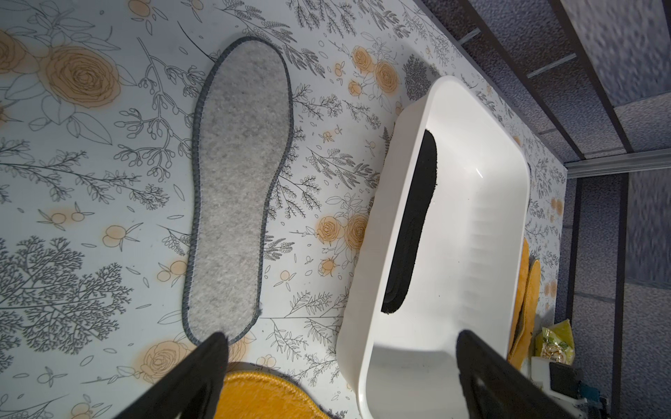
Tapping the grey felt insole located at (x=243, y=136) on its right side as the camera sees it: will that move the grey felt insole located at (x=243, y=136) away from the black insole located at (x=423, y=185)?
yes

Suppose the black insole located at (x=423, y=185) is moved to where the grey felt insole located at (x=243, y=136) now sits. Which way does it go in the image, right or left?
left

